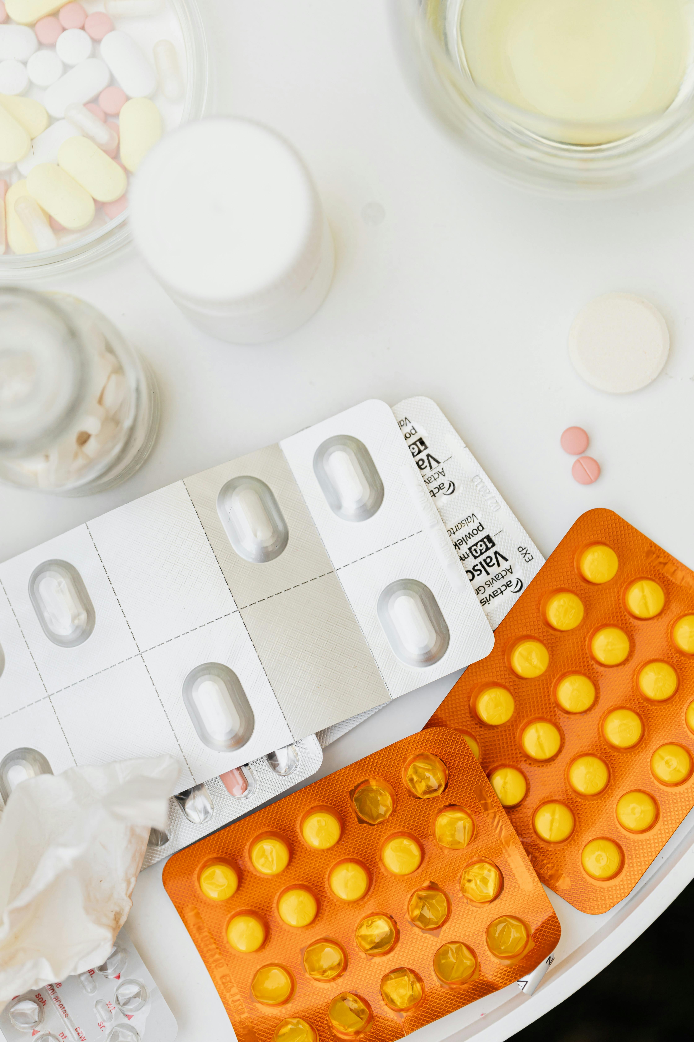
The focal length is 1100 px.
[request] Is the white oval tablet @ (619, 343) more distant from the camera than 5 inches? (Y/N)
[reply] Y
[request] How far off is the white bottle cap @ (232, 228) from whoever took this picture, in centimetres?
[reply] 22.7
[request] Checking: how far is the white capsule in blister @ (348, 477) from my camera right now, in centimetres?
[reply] 25.1
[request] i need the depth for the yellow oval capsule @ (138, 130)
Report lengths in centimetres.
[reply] 25.7
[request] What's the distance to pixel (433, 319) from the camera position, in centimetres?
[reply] 25.9
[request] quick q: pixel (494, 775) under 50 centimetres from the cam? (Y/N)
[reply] Y
